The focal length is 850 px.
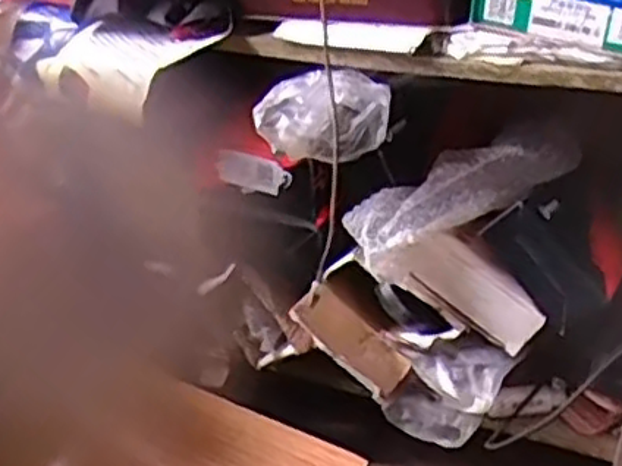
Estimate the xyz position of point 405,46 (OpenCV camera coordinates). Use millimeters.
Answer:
(83, -165, 749)

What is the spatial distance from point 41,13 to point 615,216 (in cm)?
63.2

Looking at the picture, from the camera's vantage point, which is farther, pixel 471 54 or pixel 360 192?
pixel 360 192

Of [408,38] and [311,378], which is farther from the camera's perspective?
[311,378]

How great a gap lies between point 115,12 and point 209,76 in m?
0.109

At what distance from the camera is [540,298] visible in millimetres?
767

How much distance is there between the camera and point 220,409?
73.1 cm

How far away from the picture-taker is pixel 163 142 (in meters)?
0.850

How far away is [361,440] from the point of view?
0.985 metres

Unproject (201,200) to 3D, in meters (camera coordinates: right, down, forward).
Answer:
(-0.112, -0.034, 0.873)

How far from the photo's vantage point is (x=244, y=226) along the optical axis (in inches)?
34.00

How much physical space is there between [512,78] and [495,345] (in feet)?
0.807

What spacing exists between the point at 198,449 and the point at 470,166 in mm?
353

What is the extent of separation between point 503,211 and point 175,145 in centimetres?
32.7

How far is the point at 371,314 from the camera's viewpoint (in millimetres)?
825

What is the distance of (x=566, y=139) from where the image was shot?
0.824m

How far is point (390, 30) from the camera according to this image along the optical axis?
750 mm

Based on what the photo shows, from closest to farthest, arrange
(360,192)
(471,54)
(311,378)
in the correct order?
(471,54) → (360,192) → (311,378)

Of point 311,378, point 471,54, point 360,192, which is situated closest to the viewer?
point 471,54

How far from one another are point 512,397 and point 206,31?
0.473 meters

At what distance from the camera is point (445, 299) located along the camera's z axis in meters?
0.785

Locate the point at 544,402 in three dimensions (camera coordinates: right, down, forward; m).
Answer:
(0.235, 0.170, 0.854)

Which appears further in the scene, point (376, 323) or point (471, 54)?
point (376, 323)
